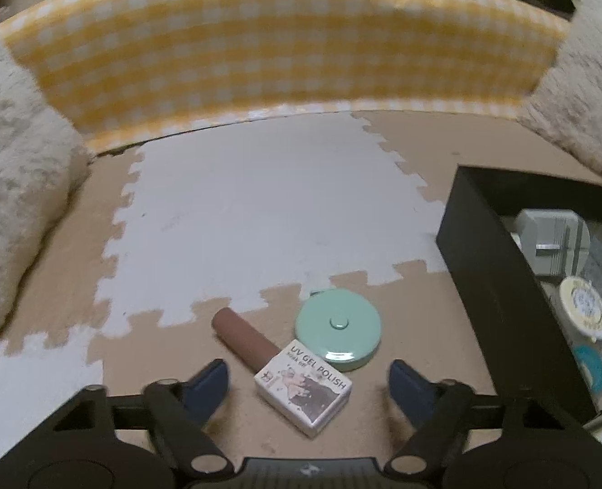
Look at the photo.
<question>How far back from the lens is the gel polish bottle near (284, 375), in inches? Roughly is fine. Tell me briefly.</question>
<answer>About 6 inches.</answer>
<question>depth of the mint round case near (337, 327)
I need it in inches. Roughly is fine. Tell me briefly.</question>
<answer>7 inches from the camera.</answer>
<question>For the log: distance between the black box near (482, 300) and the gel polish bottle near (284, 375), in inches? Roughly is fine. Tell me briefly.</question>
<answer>They're about 5 inches apart.</answer>
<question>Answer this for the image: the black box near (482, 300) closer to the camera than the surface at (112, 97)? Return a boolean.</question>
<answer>True</answer>
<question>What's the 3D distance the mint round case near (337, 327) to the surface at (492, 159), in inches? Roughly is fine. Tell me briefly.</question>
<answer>~13 inches</answer>
